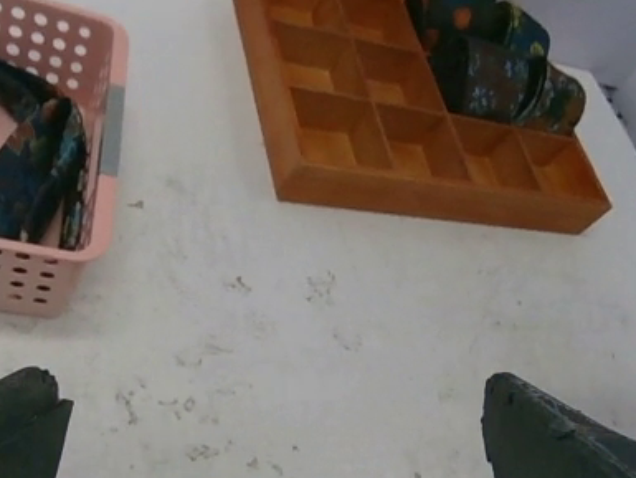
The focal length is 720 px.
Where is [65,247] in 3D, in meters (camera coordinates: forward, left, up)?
(0.443, 0.158, -0.005)

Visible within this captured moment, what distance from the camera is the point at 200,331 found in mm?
488

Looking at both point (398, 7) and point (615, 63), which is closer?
point (398, 7)

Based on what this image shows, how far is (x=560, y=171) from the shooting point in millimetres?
745

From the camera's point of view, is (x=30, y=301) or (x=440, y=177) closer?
(x=30, y=301)

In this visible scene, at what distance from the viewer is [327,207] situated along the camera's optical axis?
0.614 m

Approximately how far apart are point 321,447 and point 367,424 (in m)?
0.044

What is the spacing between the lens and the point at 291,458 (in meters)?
0.461

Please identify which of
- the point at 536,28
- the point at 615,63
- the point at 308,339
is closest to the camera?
the point at 308,339

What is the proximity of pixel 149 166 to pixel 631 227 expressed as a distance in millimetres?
541

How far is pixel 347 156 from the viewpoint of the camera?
650 mm

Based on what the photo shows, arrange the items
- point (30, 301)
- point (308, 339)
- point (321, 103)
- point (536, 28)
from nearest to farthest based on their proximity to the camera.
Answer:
point (30, 301) < point (308, 339) < point (321, 103) < point (536, 28)

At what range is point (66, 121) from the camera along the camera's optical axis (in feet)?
1.569

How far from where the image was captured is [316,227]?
1.951ft

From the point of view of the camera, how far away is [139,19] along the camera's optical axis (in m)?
0.653

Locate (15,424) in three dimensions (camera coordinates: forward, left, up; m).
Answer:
(0.120, 0.053, -0.032)

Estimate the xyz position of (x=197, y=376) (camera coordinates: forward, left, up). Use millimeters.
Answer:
(467, 80, -91)

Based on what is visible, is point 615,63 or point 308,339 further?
point 615,63

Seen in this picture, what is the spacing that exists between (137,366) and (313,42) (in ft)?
1.210

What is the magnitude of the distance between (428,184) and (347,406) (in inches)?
8.45

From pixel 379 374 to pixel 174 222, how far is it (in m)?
0.191

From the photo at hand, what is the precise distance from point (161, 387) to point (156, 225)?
0.427ft

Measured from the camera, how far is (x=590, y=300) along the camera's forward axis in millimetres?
698
